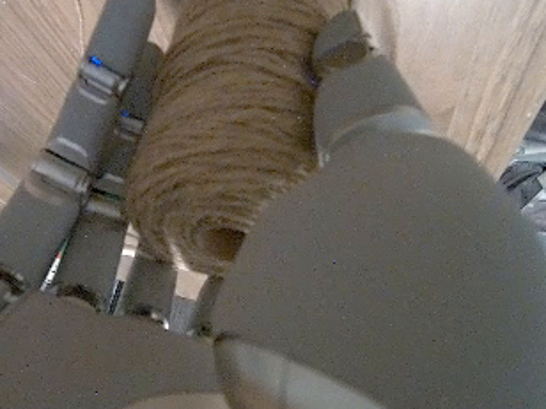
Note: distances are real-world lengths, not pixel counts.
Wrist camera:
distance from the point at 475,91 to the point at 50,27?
21.0 centimetres
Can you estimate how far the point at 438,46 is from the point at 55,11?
17.9 centimetres
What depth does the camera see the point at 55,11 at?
18.9 centimetres
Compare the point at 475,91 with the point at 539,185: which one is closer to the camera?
The point at 475,91
